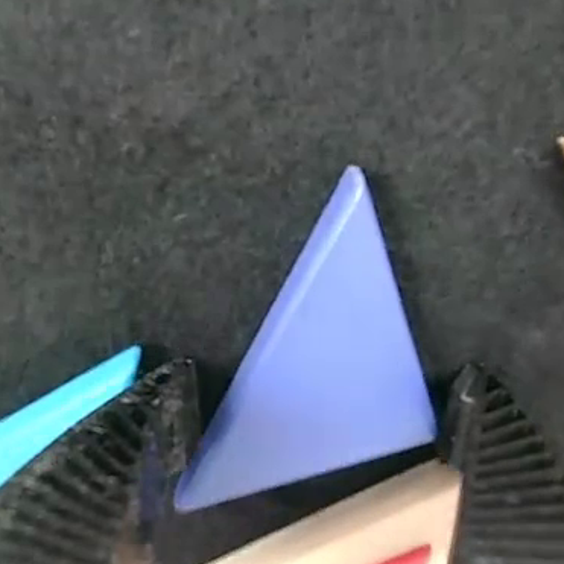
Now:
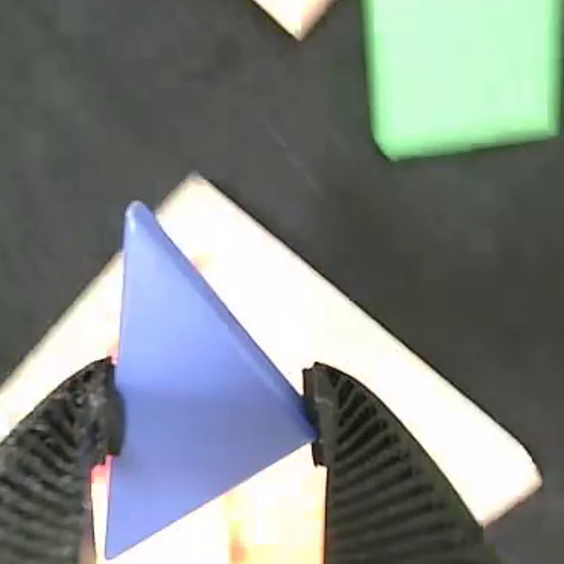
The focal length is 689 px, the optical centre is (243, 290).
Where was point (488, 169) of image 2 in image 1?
out of view
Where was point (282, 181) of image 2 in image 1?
hidden
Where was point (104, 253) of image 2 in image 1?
[300, 512]
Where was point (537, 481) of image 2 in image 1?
out of view
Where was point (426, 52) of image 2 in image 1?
out of view
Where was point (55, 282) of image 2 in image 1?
[225, 529]
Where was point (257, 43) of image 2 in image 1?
out of view
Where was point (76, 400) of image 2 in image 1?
on the gripper
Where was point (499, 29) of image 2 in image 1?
out of view
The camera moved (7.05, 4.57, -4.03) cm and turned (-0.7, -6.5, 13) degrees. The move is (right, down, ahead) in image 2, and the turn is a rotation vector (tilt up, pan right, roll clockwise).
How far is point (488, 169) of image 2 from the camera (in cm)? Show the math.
Same point in image 1: out of view, so can't triangulate
Depth ~ 16.4 cm
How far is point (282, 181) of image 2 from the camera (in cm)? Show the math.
Same point in image 1: hidden, so can't triangulate
Depth ~ 16.5 cm
